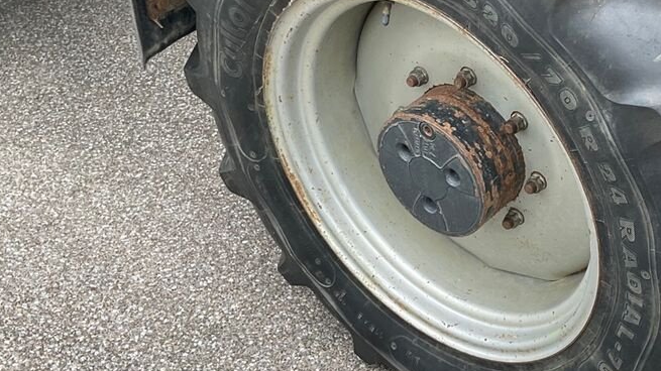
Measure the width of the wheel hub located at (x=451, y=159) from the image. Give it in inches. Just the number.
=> 8.7
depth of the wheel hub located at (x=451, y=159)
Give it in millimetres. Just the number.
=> 2363
